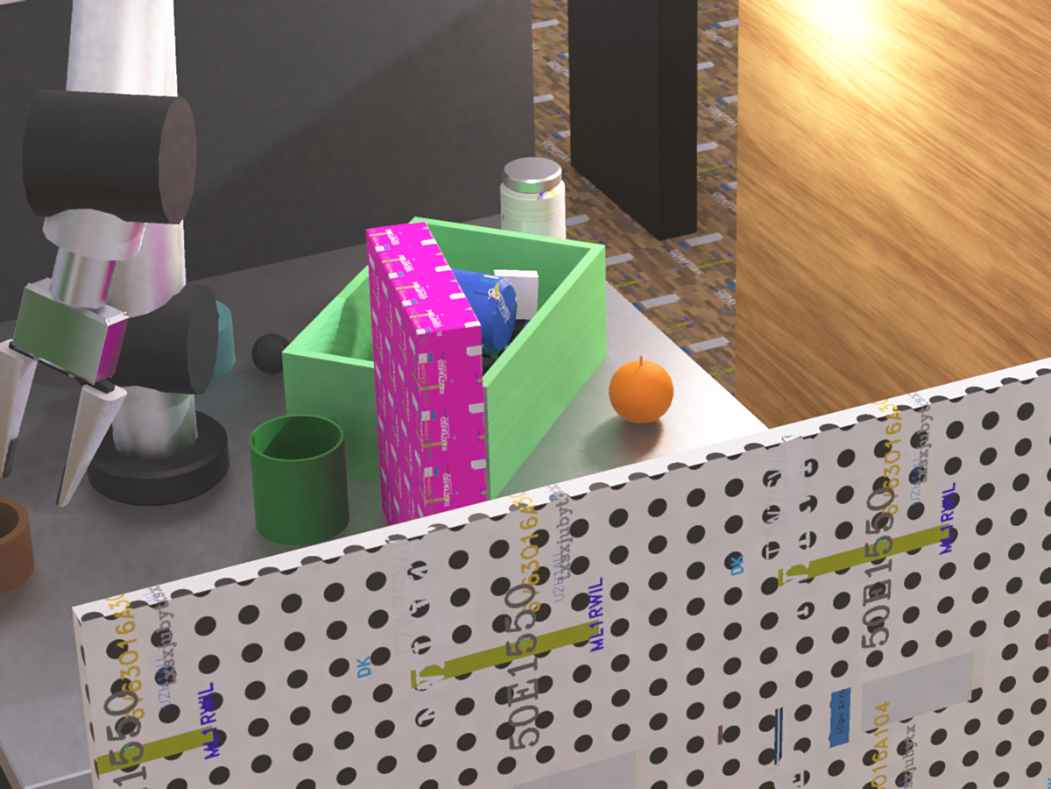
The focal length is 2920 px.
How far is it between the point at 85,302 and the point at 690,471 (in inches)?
21.01

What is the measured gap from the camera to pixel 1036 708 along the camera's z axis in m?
2.266

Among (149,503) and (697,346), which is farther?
(697,346)

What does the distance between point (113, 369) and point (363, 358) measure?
510 mm

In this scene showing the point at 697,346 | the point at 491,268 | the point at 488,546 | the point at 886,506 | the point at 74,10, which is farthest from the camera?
the point at 697,346

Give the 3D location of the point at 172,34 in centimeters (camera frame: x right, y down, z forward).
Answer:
(-30.5, -31.0, 251.4)

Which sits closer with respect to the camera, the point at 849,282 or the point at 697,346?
the point at 849,282

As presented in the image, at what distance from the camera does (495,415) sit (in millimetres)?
2597

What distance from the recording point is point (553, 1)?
6.294m

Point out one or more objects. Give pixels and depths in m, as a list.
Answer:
- ball (269, 352): 2.824 m
- box (424, 378): 2.335 m

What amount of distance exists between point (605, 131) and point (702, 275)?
0.390m

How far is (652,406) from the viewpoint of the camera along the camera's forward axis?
2716 millimetres

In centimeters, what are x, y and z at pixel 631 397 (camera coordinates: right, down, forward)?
(9.9, 0.3, 271.3)

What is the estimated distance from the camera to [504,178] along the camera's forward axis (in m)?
2.935

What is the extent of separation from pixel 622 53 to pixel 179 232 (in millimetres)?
2706

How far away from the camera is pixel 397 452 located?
249.4 cm

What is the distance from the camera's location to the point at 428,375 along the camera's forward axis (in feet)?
7.660

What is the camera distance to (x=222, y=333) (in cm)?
283.1
